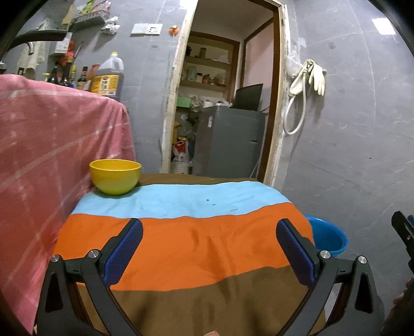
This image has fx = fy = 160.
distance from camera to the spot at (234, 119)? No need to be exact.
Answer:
1250 millimeters
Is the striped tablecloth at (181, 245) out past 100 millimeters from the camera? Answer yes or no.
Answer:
Yes
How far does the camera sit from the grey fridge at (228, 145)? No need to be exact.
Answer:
1314 millimeters
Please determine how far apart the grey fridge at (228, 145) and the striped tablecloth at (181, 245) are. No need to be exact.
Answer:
1171 millimeters
